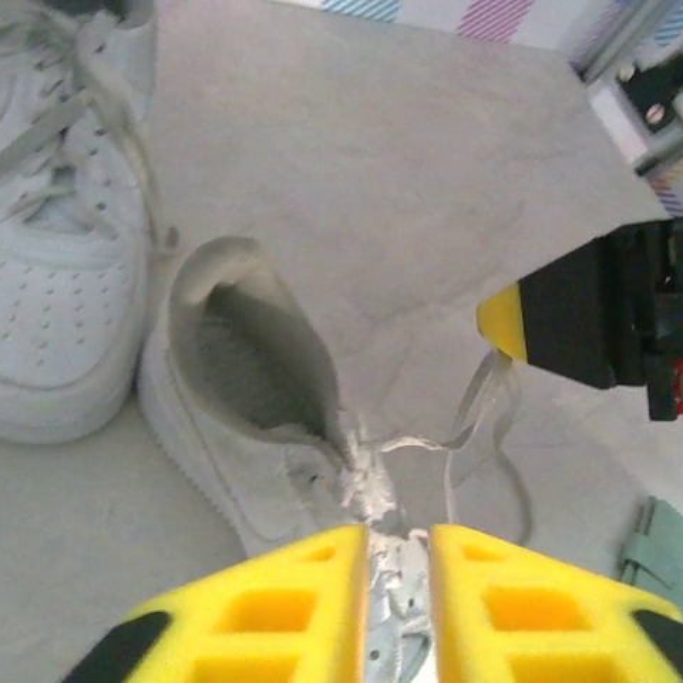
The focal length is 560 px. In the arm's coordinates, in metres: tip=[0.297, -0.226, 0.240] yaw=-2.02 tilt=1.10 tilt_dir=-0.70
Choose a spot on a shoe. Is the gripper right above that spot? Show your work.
Shoe: at (238, 384)
Going straight down, the gripper lands at: (186, 657)
Error right in the picture ≈ -0.005 m (measured parallel to the ground, though from here the point appears right of the landing spot)
Error up in the picture ≈ 0.120 m
Picture right, in the arm's axes = (cos(yaw), sin(yaw)) = (cos(-2.02), sin(-2.02)) = (-0.434, -0.901)
Picture up, in the arm's axes = (-sin(yaw), cos(yaw)) = (0.901, -0.434)
Move = error right · picture right + error up · picture up = -0.005 · (-0.434, -0.901) + 0.120 · (0.901, -0.434) = (0.110, -0.048) m
Goal = tip + move = (0.297, -0.226) + (0.110, -0.048) = (0.407, -0.274) m
Distance to move = √(0.110² + (-0.048)²) = 0.120 m
Lined up (within 0.02 m)? 0.120 ≥ 0.02, so no
